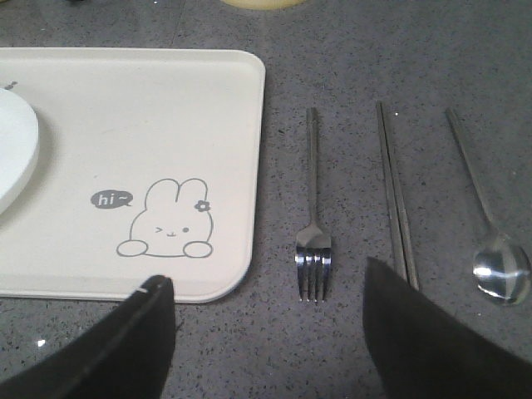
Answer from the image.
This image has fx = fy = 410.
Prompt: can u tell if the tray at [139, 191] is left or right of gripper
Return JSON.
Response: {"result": "left"}

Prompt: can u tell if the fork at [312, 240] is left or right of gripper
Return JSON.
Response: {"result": "right"}

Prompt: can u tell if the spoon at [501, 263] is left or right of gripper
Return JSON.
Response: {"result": "right"}

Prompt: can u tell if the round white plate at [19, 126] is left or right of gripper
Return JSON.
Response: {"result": "left"}

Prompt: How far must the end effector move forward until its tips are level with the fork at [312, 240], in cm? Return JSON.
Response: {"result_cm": 16.1}

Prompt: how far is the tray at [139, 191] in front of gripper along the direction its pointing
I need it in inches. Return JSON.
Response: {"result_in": 7.9}

